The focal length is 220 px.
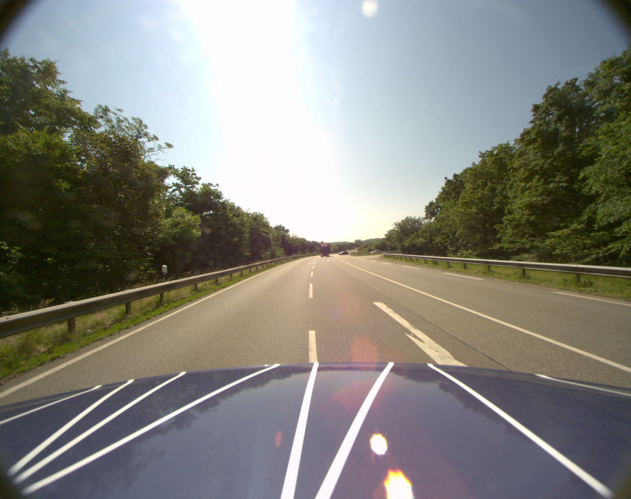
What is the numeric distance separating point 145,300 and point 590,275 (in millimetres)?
13133

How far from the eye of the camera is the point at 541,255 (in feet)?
54.1

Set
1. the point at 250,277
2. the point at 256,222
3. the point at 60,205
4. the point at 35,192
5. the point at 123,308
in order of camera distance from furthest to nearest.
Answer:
the point at 256,222, the point at 250,277, the point at 35,192, the point at 60,205, the point at 123,308

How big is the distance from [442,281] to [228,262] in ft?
54.8

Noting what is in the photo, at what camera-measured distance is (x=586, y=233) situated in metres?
14.0

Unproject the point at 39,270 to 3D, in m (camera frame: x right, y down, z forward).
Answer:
(-10.90, 0.74, 8.72)

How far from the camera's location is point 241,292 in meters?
9.17

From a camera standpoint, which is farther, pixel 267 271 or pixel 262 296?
pixel 267 271

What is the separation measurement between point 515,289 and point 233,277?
13787 millimetres

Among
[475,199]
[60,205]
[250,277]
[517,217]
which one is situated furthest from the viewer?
[475,199]

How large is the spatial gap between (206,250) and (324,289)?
11552mm

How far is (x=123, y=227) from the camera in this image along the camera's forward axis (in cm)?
1023

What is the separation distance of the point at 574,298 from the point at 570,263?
13.9 m

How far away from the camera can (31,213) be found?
799 cm

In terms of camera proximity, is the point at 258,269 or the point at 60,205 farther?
the point at 258,269

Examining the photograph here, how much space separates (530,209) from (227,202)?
85.6ft

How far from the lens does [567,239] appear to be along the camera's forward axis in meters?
12.8

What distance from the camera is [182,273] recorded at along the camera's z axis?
17.2 metres

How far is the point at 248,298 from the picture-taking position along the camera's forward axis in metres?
7.84

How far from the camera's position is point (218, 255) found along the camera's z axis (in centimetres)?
2294

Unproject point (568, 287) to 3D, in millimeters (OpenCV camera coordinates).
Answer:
(8724, 1230, 7687)

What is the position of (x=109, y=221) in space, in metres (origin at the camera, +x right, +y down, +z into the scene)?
(-7.98, -1.16, 8.54)
